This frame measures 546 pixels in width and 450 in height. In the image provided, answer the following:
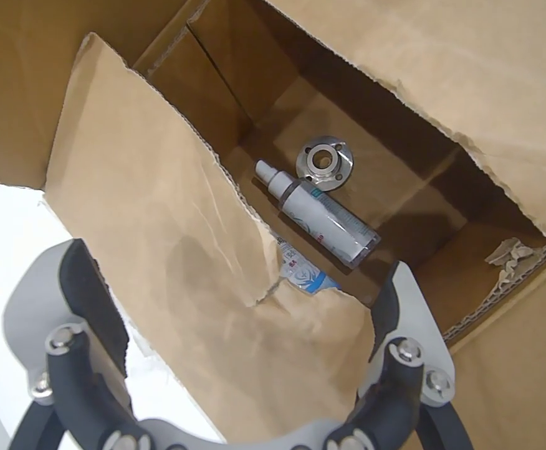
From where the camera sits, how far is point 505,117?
13.6 centimetres

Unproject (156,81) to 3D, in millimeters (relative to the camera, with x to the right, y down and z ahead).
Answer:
(-78, -96, 197)

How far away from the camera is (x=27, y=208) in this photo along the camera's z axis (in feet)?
1.308

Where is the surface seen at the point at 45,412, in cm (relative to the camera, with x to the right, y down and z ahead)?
(-5.7, 4.8, 6.4)

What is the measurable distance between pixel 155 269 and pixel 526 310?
177 millimetres

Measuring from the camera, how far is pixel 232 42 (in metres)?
0.224

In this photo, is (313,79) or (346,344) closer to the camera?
(346,344)

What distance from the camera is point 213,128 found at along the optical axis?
0.912 feet

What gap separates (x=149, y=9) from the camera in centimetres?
17.2

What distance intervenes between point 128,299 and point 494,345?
0.187m

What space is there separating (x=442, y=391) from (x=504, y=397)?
6.4 cm

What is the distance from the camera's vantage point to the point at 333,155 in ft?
0.969

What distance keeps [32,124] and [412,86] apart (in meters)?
0.214

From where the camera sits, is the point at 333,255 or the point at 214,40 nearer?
the point at 214,40

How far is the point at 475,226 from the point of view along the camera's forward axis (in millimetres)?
250

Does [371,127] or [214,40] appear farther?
[371,127]

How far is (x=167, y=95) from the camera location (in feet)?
0.695
